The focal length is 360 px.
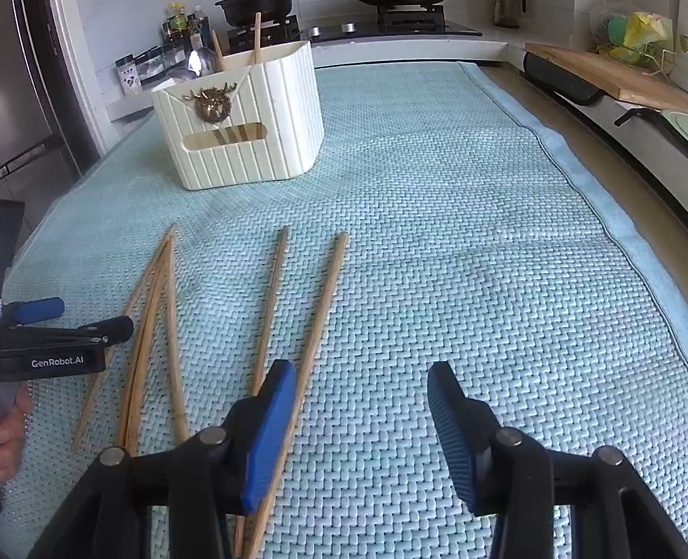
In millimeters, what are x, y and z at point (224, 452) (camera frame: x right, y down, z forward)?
(-27, 39, 70)

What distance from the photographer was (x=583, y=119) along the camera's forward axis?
0.407 m

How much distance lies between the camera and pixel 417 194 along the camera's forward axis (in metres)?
0.303

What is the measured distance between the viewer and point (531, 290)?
212 millimetres

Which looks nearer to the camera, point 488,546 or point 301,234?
point 488,546

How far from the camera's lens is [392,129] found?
419 mm

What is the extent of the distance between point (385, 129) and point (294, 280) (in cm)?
27.1

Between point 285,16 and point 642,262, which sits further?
point 285,16

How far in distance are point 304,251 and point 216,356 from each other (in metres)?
0.106

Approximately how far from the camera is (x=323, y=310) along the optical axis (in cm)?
22.3

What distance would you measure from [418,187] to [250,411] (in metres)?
0.273

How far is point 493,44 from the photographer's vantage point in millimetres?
611

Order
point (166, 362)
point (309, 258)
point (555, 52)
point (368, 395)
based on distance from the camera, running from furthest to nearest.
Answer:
point (555, 52), point (309, 258), point (166, 362), point (368, 395)

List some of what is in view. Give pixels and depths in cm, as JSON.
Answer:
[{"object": "cream utensil holder", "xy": [244, 135], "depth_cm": 32.1}, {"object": "cutting board", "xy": [613, 74], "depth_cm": 34.9}]

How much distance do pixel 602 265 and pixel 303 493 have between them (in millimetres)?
254

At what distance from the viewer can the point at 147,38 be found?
2.790 feet

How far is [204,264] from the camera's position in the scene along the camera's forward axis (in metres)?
0.272

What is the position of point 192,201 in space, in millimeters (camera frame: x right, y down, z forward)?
(-169, -85, 361)
